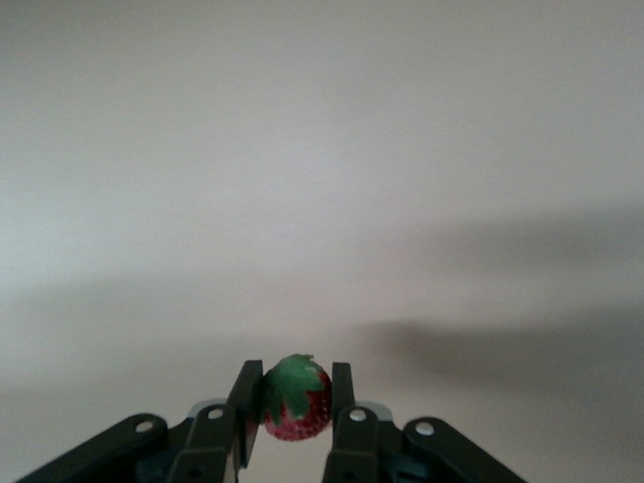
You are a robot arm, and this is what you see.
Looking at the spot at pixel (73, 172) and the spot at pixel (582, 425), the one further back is the spot at pixel (73, 172).
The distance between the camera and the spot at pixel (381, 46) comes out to 221 millimeters.
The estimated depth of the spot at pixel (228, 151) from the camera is 254 millimeters.
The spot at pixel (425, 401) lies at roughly 233 millimeters from the camera.
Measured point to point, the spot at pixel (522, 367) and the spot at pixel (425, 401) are 59 millimeters apart.
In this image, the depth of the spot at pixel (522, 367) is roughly 215 millimeters.
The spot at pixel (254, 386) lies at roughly 138 millimeters from the camera.
